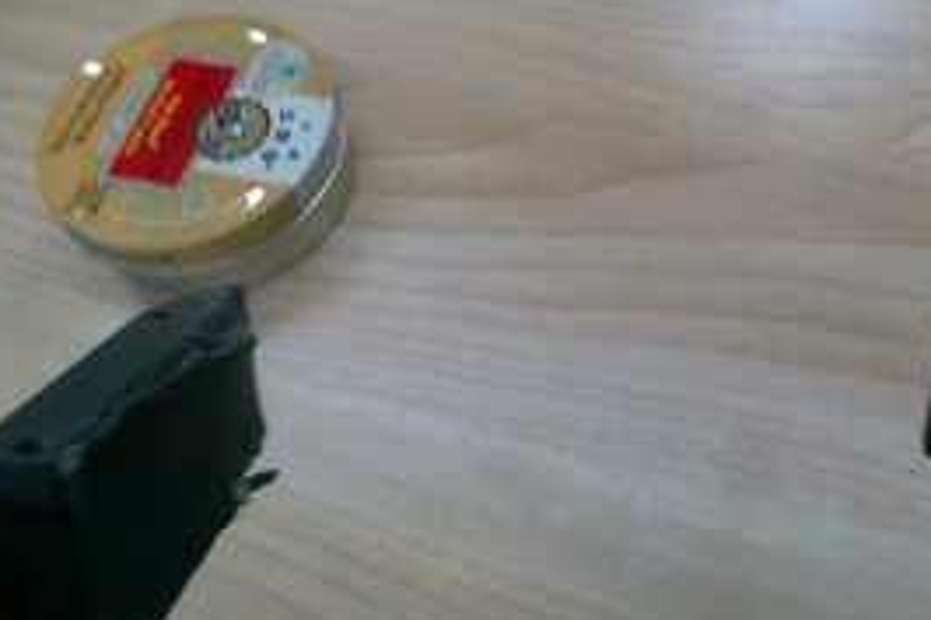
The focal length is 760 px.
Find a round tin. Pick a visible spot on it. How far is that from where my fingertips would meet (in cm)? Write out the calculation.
Where the fingertips would meet: at (590, 320), depth ≈ 11.2 cm
Round tin: at (194, 152), depth ≈ 17.0 cm
Forward = object depth - fingertip depth = 17.0 - 11.2 = 5.8 cm
Right of the fingertips ≈ -8.4 cm
Down from the fingertips ≈ -3.4 cm
Distance = sqrt(forward^2 + right^2 + down^2) = sqrt(5.8^2 + (-8.4)^2 + (-3.4)^2) = 10.8 cm
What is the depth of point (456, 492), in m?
0.154
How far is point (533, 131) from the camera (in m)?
0.198
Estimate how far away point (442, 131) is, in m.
0.200
